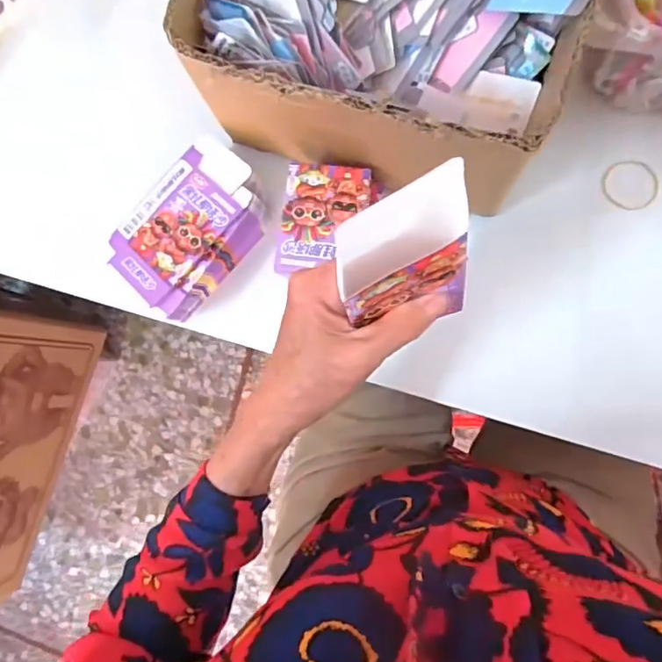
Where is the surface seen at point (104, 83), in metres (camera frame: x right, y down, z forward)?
(-0.242, -0.265, 0.549)

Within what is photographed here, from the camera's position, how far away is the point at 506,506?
0.433 meters

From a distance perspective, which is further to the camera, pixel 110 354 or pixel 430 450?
pixel 110 354

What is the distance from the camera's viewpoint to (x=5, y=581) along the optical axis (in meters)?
0.926

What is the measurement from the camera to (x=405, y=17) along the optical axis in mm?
392

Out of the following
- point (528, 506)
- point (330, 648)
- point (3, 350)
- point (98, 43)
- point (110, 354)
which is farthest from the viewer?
point (110, 354)

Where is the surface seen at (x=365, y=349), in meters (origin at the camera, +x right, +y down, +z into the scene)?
(0.018, 0.010, 0.286)

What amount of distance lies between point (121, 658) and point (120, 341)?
92.3 cm

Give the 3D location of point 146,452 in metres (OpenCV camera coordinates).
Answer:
(-0.404, 0.265, 1.141)

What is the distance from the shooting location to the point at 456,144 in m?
0.328

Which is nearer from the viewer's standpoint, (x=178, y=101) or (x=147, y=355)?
(x=178, y=101)

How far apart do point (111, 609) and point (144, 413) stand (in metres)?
0.862

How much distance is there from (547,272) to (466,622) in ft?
1.012

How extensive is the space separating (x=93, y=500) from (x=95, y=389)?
24.4 cm

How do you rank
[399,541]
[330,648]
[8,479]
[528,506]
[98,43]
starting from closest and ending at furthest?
[330,648] < [399,541] < [528,506] < [98,43] < [8,479]

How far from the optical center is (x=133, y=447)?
114.2cm

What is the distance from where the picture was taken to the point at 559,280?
0.476 meters

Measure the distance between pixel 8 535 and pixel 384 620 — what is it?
2.850 feet

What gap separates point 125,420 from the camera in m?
1.136

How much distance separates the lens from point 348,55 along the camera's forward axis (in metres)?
0.377

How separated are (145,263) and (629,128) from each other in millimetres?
425

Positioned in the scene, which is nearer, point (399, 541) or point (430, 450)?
point (399, 541)

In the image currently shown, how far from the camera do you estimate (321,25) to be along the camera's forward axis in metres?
0.363
